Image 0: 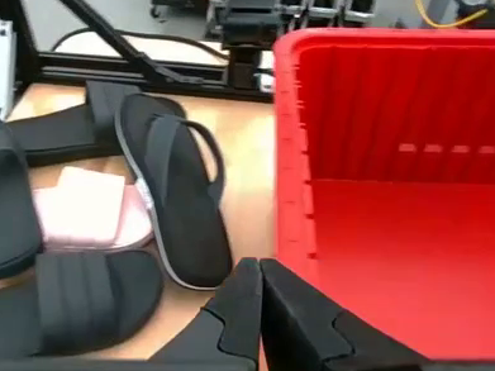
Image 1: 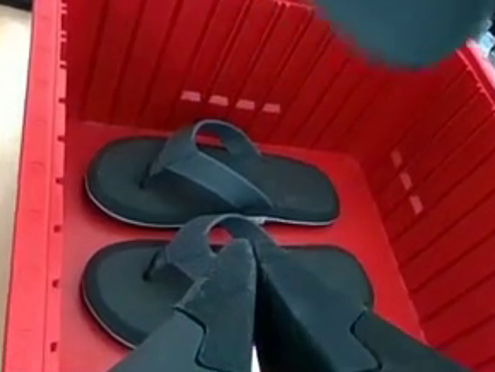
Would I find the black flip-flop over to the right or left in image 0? left
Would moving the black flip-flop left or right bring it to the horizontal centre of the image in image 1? right
